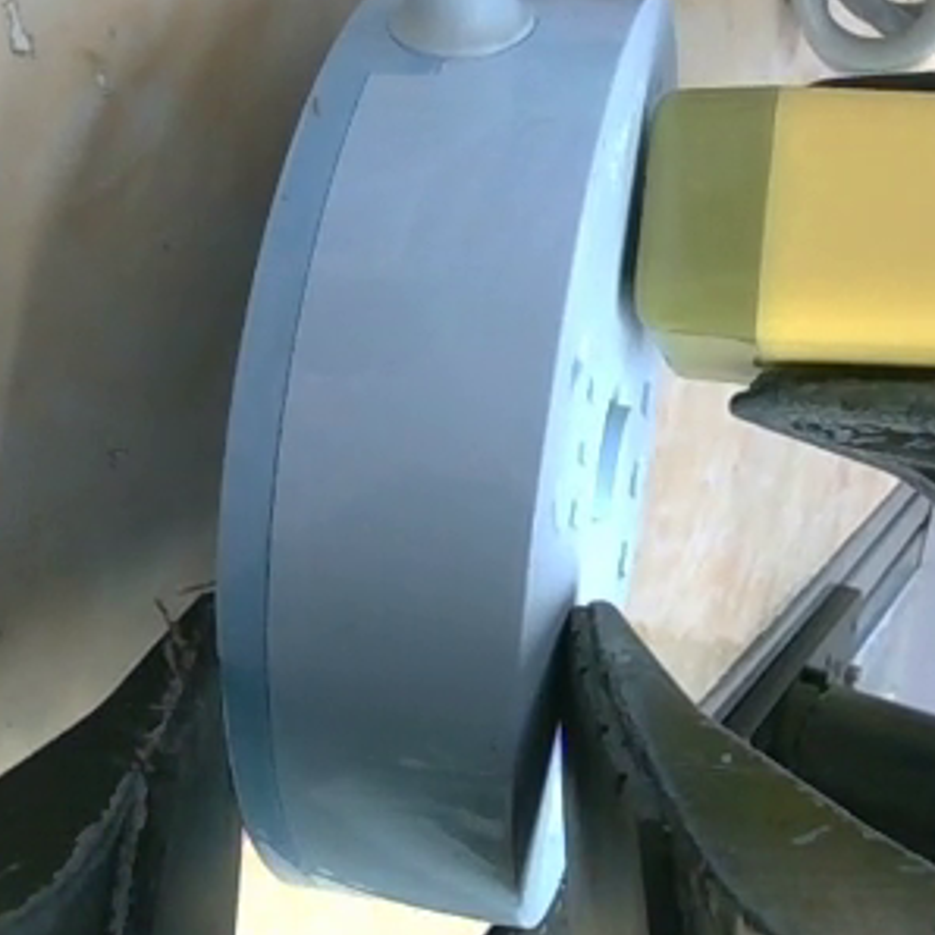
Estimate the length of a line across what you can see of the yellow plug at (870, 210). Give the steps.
Actual size: about 2.8 cm
Edge pixels: (870, 92), (870, 365)
Size in the image = 365 - 92 = 273 px
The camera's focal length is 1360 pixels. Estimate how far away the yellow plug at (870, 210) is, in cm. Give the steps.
Distance = focal length * actual size / size in the image = 1360 * 2.8 / 273 = 13.9 cm
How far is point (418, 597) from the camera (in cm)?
11.5
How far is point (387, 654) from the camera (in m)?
0.117
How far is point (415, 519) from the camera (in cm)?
11.4
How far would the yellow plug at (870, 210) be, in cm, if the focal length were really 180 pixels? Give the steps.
Distance = focal length * actual size / size in the image = 180 * 2.8 / 273 = 1.8 cm
